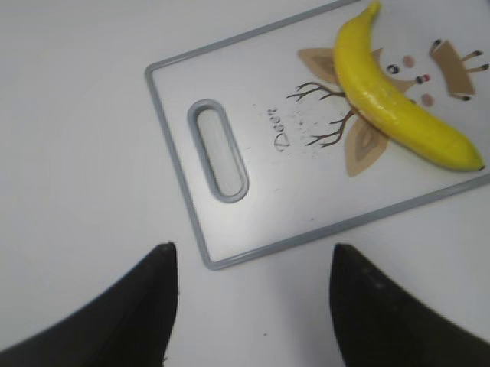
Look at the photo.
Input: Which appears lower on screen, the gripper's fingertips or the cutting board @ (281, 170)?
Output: The gripper's fingertips.
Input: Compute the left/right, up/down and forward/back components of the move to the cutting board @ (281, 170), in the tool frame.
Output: 3.0 centimetres right, 5.6 centimetres down and 24.8 centimetres forward.
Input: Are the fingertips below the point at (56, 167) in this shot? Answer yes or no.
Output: Yes.
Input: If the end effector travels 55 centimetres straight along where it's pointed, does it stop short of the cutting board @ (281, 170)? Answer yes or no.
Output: No.
